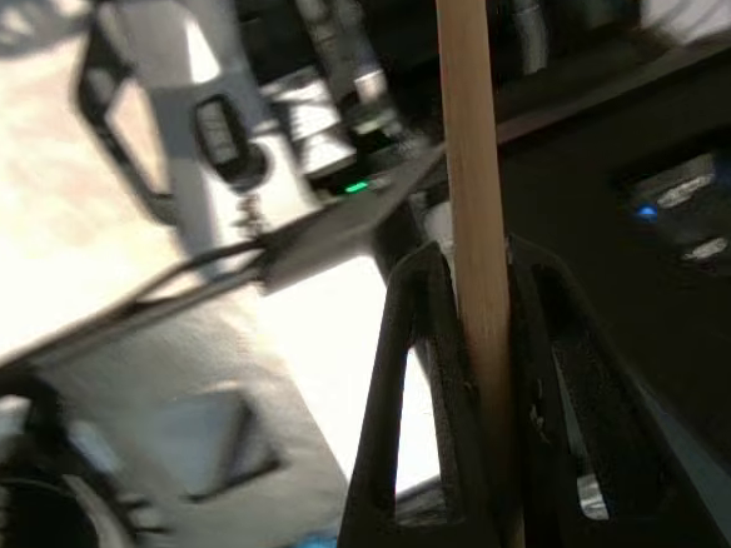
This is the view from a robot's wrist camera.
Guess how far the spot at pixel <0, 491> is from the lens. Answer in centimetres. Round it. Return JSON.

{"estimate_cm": 35}

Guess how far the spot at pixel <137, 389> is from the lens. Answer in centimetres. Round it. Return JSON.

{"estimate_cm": 38}

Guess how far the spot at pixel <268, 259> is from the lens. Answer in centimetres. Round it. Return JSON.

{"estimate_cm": 37}

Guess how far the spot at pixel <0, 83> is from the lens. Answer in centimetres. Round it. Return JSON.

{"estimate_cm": 84}

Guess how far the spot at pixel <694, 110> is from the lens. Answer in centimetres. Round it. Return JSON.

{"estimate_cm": 34}

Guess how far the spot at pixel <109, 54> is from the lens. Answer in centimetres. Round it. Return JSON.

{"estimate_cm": 63}

